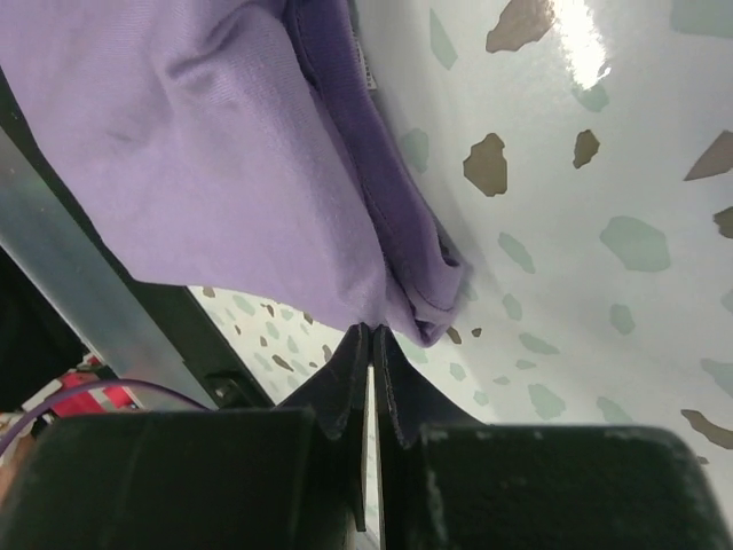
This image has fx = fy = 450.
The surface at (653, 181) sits 4.4 in from the camera.
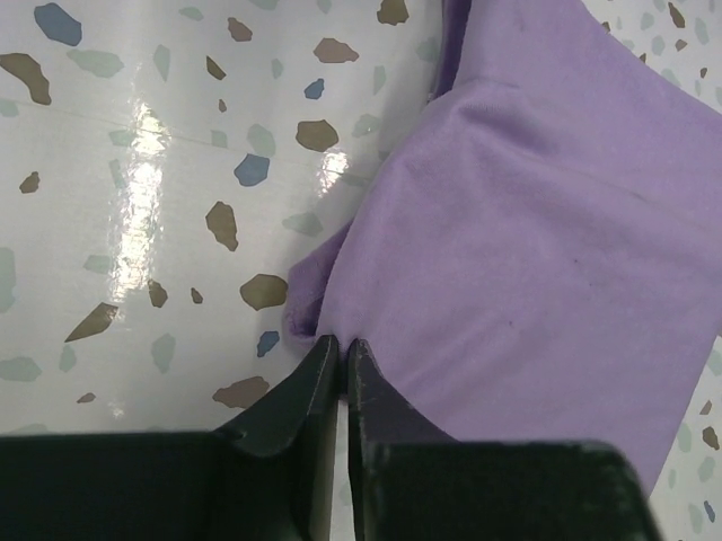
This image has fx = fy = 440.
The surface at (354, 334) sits 6.1 in from the camera.
